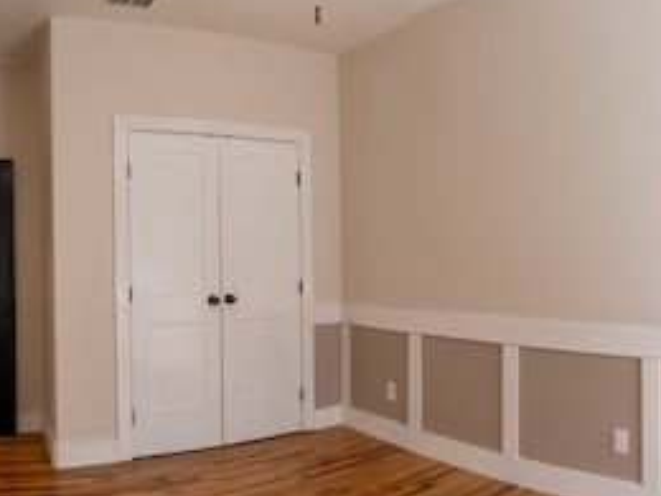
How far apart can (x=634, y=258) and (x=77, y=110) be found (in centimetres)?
312

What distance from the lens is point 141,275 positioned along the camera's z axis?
4485mm

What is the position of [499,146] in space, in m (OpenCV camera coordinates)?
(0.89, -0.53, 3.79)

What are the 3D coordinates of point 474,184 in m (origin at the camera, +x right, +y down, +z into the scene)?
(0.78, -0.34, 3.93)

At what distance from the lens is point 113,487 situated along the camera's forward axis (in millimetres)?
3882

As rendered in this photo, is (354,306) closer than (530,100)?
No

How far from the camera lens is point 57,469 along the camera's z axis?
4261 millimetres

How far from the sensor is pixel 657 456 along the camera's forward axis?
309cm

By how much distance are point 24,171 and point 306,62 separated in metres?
2.13

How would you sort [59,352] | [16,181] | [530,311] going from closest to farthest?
[530,311] < [59,352] < [16,181]

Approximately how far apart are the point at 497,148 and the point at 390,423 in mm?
1824

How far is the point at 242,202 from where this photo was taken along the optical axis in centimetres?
475

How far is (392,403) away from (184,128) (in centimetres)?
210

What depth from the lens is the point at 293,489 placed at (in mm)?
3716

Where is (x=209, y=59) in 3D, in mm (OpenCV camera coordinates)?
(-723, -1152, 4642)

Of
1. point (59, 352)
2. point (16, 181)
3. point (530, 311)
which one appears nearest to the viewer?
point (530, 311)

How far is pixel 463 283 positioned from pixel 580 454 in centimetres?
109

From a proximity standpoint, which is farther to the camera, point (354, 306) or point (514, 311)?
point (354, 306)

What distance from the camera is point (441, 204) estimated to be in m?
4.15

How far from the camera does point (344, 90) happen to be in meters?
4.99

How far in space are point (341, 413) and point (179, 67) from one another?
2.46 m

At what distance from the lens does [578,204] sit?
135 inches

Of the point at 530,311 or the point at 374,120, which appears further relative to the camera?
the point at 374,120
